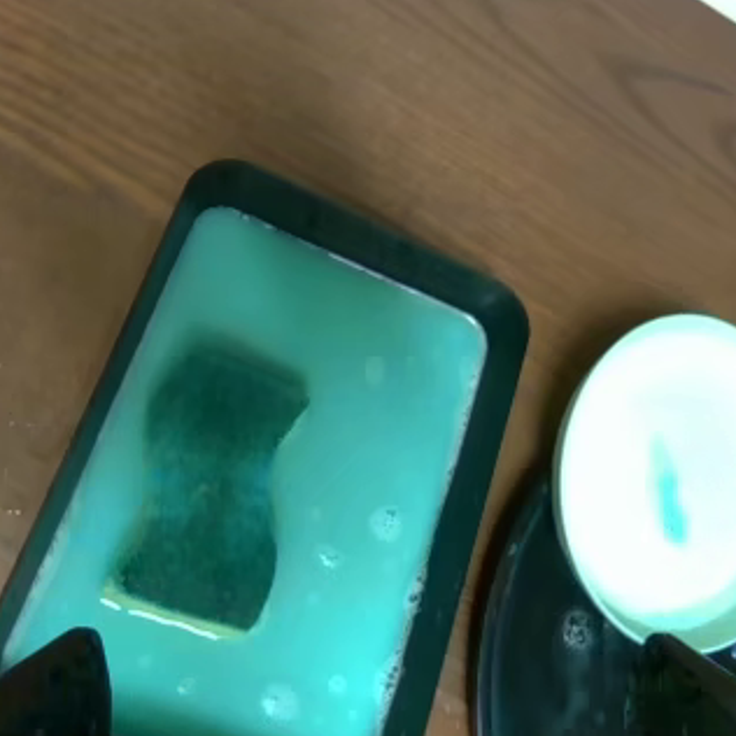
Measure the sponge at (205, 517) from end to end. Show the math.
Physical size ~ 12.8 cm
Opposite edges: (185, 616), (239, 351)
Size in pixels = sqrt((239 - 185)**2 + (616 - 351)**2) = 270 px
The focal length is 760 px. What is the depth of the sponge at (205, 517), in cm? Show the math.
Distance from the camera = focal length * physical size / size in pixels = 760 * 12.8 / 270 = 36.0 cm
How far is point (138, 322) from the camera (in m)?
0.36
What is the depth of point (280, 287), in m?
0.39
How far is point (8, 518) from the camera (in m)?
0.33
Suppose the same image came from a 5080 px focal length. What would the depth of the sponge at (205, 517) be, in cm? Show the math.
Distance from the camera = focal length * physical size / size in pixels = 5080 * 12.8 / 270 = 240.8 cm
